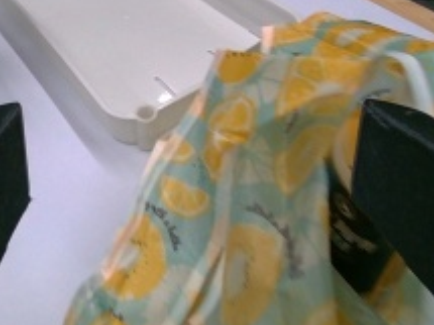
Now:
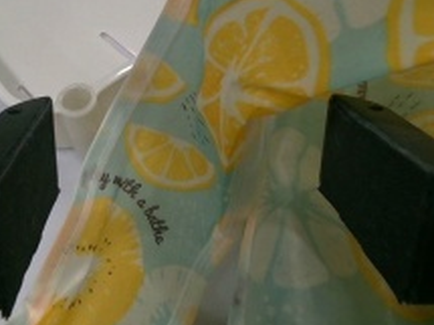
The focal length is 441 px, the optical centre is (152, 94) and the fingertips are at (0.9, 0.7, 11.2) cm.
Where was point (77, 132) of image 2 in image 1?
[144, 132]
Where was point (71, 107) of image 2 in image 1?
[142, 117]
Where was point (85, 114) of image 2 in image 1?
[150, 121]
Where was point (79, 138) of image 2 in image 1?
[144, 136]
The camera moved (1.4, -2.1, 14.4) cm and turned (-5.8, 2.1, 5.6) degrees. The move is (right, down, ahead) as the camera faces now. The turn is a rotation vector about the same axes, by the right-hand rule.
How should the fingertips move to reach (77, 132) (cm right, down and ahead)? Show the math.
Same point in image 1: (144, 132)
Lens distortion: small
Without the rotation = (144, 132) rotated by (5.8, -2.1, -5.6) degrees = (129, 89)
Shift in x = 129 − 77 = 52 px
Pixels from centre = 129 − 152 = -23 px
Depth = (focal length × move right − pixels from centre × move ahead) ÷ shift = (441 × 1.4 − (-23) × 14.4) ÷ 52 = (617.4 − (-331.2)) ÷ 52 = 948.6 ÷ 52 = 18.2 cm
Right of the camera = (x − centre x) × depth ÷ focal length = (77 − 152) × 18.2 ÷ 441 = -3.1 cm
Down from the camera = (y − centre y) × depth ÷ focal length = (132 − 94) × 18.2 ÷ 441 = 1.6 cm
Offset = (right, down, depth) − fingertips = (-3.1, 1.6, 18.2) − (0.9, 0.7, 11.2) = (-4.0, 0.9, 7.0) cm
Between the fingers? no
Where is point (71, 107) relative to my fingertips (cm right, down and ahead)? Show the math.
Same point in image 1: (142, 117)
Lens distortion: small
Without the rotation = (142, 117) rotated by (5.8, -2.1, -5.6) degrees = (126, 74)
Shift in x = 126 − 71 = 55 px
Pixels from centre = 126 − 152 = -26 px
Depth = (focal length × move right − pixels from centre × move ahead) ÷ shift = (441 × 1.4 − (-26) × 14.4) ÷ 55 = (617.4 − (-374.4)) ÷ 55 = 991.8 ÷ 55 = 18.0 cm
Right of the camera = (x − centre x) × depth ÷ focal length = (71 − 152) × 18.0 ÷ 441 = -3.3 cm
Down from the camera = (y − centre y) × depth ÷ focal length = (107 − 94) × 18.0 ÷ 441 = 0.5 cm
Offset = (right, down, depth) − fingertips = (-3.3, 0.5, 18.0) − (0.9, 0.7, 11.2) = (-4.2, -0.2, 6.8) cm
Between the fingers? no
